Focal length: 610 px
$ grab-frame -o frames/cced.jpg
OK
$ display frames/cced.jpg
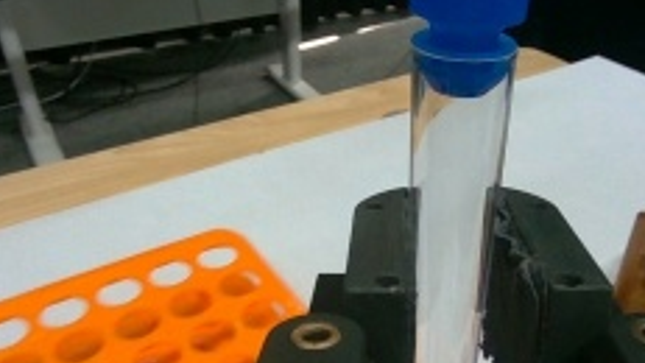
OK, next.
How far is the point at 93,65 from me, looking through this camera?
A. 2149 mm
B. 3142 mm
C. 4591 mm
A. 2149 mm

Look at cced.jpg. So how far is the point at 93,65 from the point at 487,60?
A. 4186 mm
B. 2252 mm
B. 2252 mm

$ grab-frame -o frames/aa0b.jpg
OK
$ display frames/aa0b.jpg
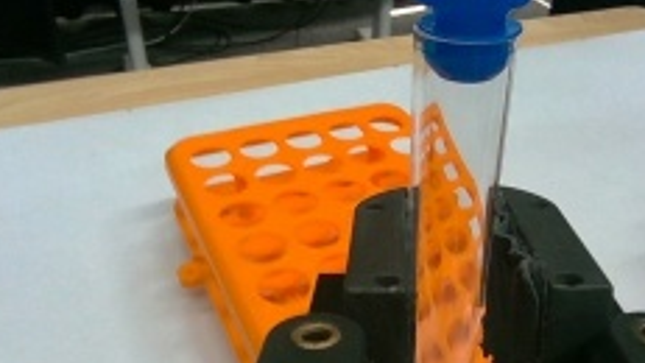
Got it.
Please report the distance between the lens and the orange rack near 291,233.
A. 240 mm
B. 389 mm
A. 240 mm

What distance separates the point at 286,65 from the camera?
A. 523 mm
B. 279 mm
A. 523 mm

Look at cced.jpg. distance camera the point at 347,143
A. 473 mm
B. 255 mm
A. 473 mm

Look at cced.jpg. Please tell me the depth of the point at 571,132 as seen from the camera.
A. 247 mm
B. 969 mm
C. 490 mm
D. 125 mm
C. 490 mm

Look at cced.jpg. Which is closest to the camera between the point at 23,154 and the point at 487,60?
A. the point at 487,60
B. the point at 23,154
A. the point at 487,60

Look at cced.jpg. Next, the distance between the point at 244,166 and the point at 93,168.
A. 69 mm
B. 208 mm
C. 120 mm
C. 120 mm

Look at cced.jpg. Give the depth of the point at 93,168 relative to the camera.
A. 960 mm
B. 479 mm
B. 479 mm

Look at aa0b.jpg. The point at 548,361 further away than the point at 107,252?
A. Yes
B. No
B. No

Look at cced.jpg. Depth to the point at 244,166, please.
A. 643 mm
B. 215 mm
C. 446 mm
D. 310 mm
C. 446 mm

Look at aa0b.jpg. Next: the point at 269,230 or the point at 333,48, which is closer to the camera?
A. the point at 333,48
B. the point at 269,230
B. the point at 269,230

